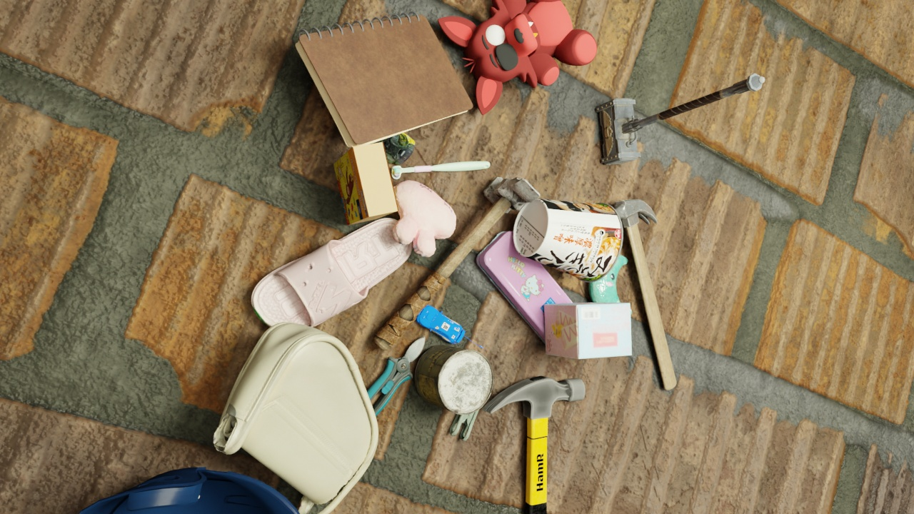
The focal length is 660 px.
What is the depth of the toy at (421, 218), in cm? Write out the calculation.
Edge pixels: (424, 184), (424, 256)
True size ≈ 10.2 cm
Size in pixels = 256 - 184 = 72 px
Distance from the camera = focal length * true size / size in pixels = 660 * 10.2 / 72 = 93.5 cm
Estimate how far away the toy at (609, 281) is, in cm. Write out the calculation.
Edge pixels: (619, 254), (619, 302)
True size ≈ 7.7 cm
Size in pixels = 302 - 254 = 48 px
Distance from the camera = focal length * true size / size in pixels = 660 * 7.7 / 48 = 105.9 cm
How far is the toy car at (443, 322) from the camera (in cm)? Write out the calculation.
Edge pixels: (420, 311), (463, 339)
True size ≈ 7.4 cm
Size in pixels = sqrt((463 - 420)^2 + (339 - 311)^2) = 51 px
Distance from the camera = focal length * true size / size in pixels = 660 * 7.4 / 51 = 95.8 cm
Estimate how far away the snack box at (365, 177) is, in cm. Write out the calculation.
Edge pixels: (356, 146), (374, 220)
True size ≈ 10.2 cm
Size in pixels = sqrt((374 - 356)^2 + (220 - 146)^2) = 76 px
Distance from the camera = focal length * true size / size in pixels = 660 * 10.2 / 76 = 88.6 cm
